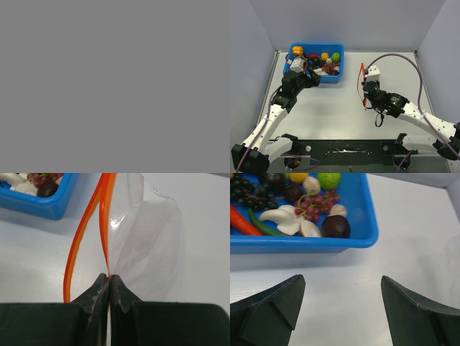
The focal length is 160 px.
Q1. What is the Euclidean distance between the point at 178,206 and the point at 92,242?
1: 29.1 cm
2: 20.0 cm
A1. 1

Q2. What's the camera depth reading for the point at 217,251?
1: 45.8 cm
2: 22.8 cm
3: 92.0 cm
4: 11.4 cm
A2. 1

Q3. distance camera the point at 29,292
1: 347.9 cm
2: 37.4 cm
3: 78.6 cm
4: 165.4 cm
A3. 2

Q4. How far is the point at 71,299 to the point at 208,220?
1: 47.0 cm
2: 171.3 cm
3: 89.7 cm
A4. 1

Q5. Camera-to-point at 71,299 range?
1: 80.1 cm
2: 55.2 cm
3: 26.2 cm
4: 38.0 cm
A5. 4

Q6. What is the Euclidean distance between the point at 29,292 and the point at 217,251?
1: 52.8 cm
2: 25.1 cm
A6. 1

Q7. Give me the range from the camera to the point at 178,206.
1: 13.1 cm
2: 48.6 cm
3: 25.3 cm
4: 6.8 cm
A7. 2

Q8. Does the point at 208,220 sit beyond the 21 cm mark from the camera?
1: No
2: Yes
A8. 2

